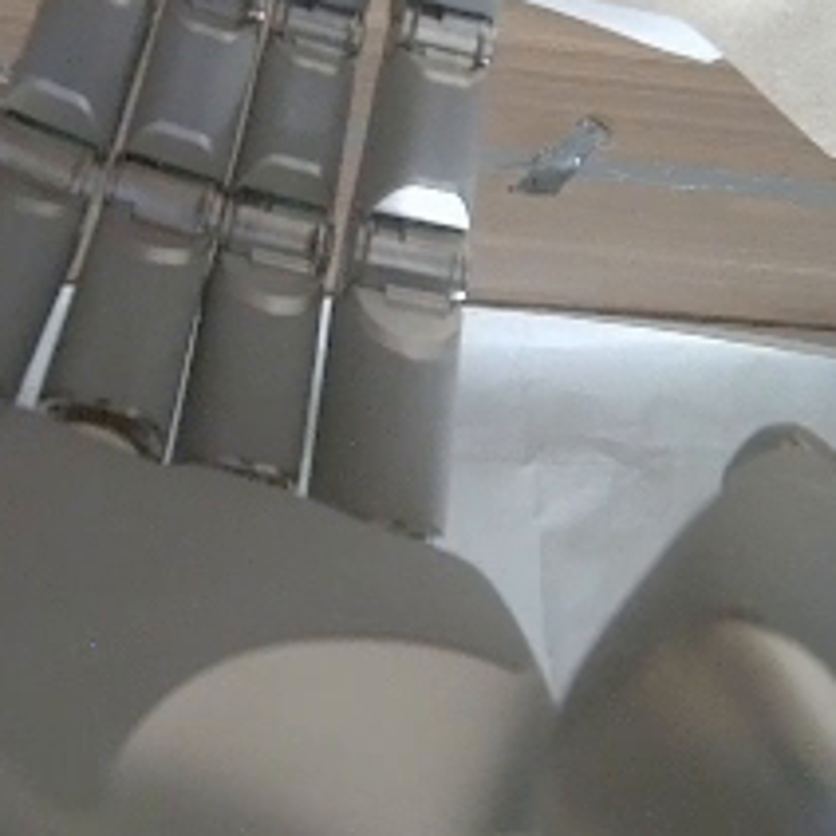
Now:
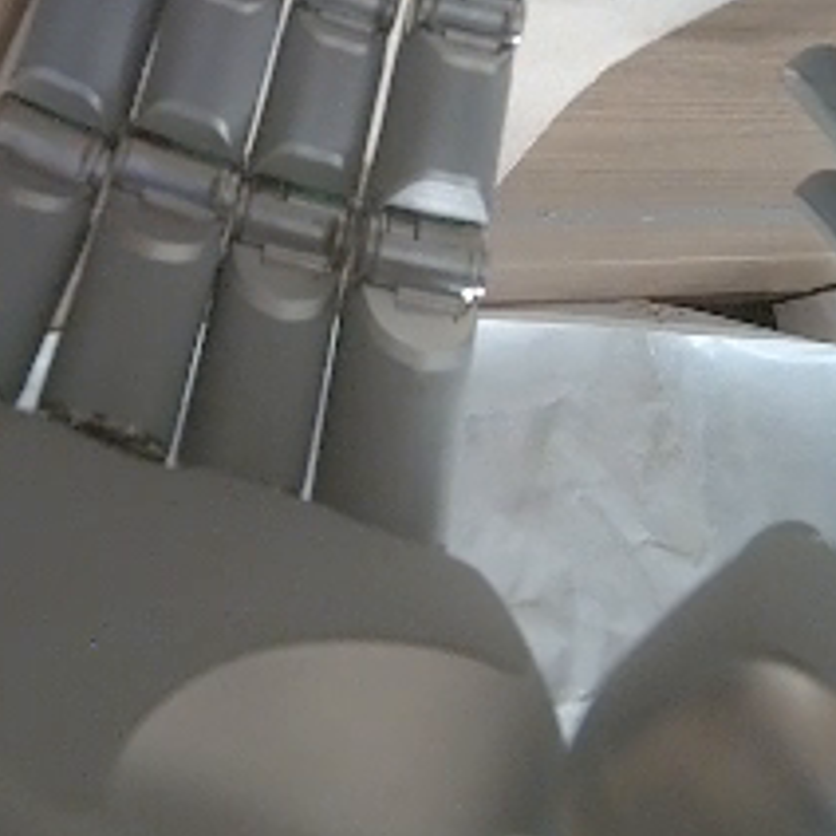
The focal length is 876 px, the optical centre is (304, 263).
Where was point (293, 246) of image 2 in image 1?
moved
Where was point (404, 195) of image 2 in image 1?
moved
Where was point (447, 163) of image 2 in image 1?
moved
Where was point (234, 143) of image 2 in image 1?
moved
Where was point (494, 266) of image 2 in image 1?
[731, 263]
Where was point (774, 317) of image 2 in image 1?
out of view
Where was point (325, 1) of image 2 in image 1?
moved
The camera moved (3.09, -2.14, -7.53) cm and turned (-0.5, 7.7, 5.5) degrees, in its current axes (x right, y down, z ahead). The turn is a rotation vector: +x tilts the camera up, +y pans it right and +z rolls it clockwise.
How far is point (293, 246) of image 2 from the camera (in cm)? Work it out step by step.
In image 1: it moved, so can't triangulate
Estimated depth: about 10.7 cm
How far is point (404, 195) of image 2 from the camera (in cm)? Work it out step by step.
In image 1: it moved, so can't triangulate
Estimated depth: about 10.5 cm
